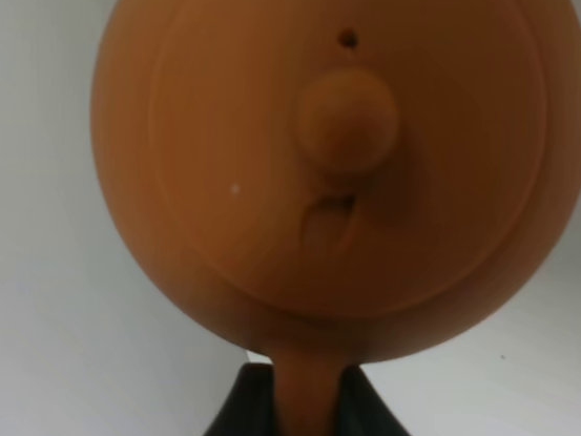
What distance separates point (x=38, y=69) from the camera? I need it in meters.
0.322 meters
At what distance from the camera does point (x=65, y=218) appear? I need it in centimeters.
32.8 centimeters
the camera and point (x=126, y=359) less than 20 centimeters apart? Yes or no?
No
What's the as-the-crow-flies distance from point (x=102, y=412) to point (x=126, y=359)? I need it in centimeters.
2.9 centimeters
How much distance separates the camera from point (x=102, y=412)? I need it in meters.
0.333 meters
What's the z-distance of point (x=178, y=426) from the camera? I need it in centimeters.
36.2 centimeters
